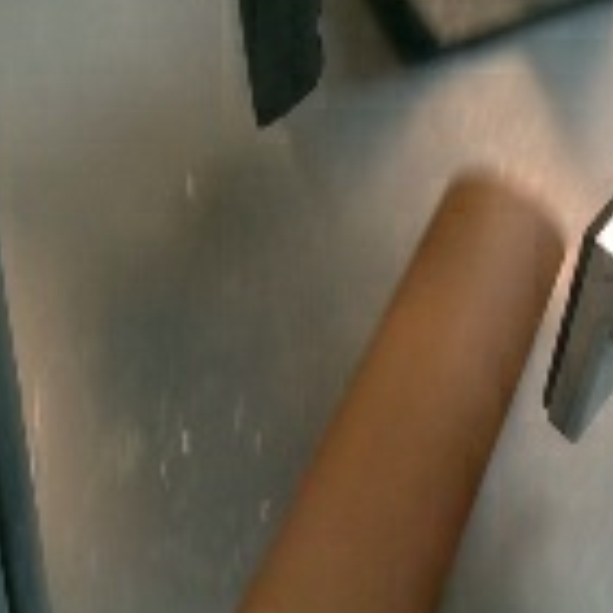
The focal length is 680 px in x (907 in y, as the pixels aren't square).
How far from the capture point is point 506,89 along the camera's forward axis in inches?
8.66

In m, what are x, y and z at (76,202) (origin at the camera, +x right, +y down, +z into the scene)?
(-0.066, -0.022, 0.207)

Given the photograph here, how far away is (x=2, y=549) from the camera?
0.517ft

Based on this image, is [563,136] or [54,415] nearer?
[54,415]

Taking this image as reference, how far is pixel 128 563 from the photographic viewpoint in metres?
0.154

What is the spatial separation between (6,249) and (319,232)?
3.43 inches

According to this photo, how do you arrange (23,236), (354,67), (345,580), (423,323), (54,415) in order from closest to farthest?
(345,580) < (423,323) < (54,415) < (23,236) < (354,67)

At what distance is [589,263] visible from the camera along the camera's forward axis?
0.110m

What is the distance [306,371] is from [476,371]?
47mm

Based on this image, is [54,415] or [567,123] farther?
[567,123]

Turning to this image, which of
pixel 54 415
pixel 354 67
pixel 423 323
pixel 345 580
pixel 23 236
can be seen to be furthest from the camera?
pixel 354 67

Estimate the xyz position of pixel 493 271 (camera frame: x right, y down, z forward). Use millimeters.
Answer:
(44, -6, 156)

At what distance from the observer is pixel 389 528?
0.130 m

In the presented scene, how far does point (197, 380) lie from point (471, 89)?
11.5cm

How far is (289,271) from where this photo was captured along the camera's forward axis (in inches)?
7.47

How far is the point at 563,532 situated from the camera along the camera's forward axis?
149 mm

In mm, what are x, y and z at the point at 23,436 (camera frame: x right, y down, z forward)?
(-68, 24, 171)

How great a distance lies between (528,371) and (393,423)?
0.049m

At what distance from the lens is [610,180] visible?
0.652 ft

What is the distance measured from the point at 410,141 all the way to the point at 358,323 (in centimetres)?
5.5

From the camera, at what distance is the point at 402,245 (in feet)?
0.628

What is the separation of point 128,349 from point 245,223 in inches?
1.68
